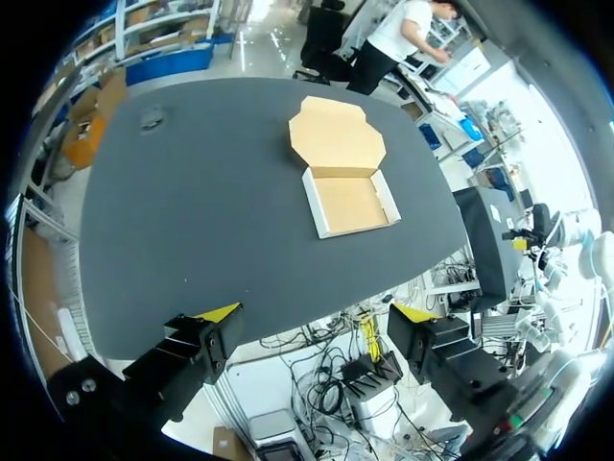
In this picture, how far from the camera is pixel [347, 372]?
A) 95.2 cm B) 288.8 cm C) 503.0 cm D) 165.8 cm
A

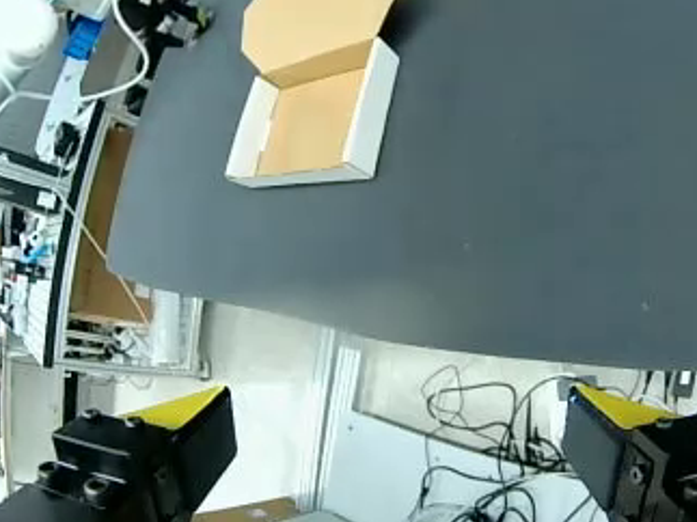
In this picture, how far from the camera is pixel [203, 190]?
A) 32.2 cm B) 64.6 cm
B

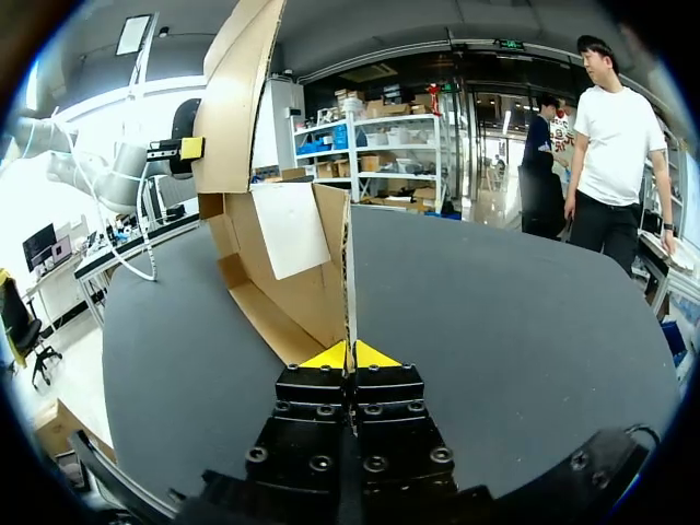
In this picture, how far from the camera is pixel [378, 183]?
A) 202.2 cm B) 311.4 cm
B

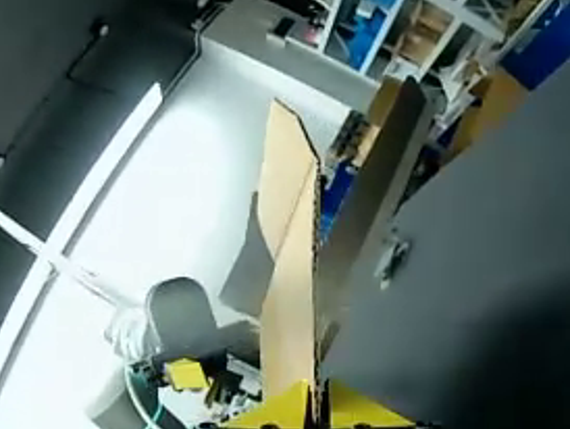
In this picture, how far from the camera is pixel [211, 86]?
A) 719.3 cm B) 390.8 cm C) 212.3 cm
B

